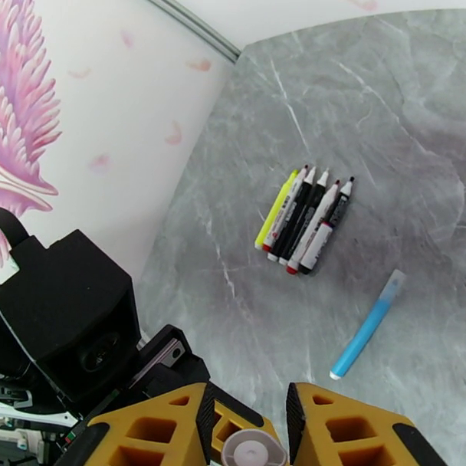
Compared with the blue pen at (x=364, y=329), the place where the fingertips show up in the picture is lower.
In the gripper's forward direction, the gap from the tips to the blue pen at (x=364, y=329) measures 17.2cm.
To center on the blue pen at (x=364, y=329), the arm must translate right.
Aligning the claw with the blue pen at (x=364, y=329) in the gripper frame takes 11.7cm right and 14.2cm down.
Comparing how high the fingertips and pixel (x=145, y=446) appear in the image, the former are higher.
